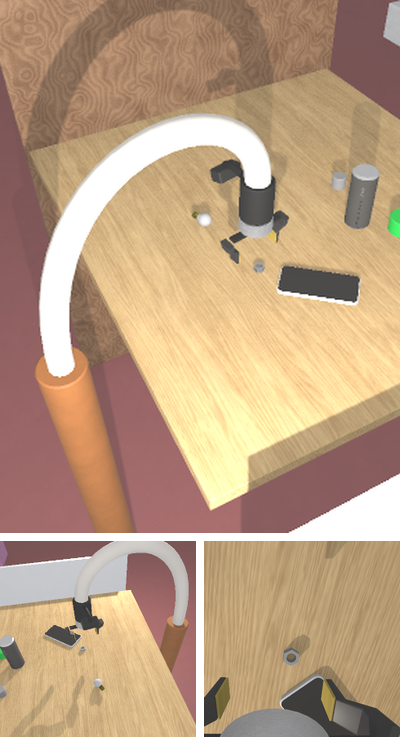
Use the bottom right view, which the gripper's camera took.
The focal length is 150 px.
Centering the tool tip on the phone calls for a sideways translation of 5cm right.
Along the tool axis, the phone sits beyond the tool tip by 6cm.
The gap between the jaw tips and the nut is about 7cm.
